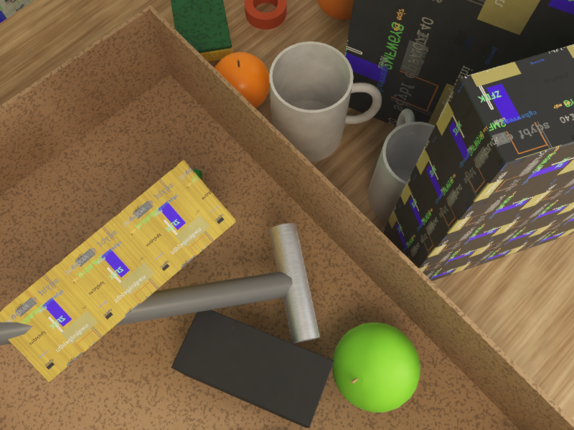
closest to lens, the mug at x=313, y=89 or the box at x=493, y=168:
box
less depth (pixel x=67, y=249 vs the hammer at x=231, y=293):
hammer at x=231, y=293
lens-to-pixel x=83, y=366 distance (cm):
58
camera-to-pixel x=31, y=259 distance (cm):
63
pixel x=353, y=303 depth (cm):
61
pixel x=12, y=416 distance from lens (cm):
57
point-to-point distance the hammer at x=231, y=293–the mug at x=313, y=89 (cm):
29
depth gap pixel x=17, y=368 vs pixel x=543, y=61 (cm):
24
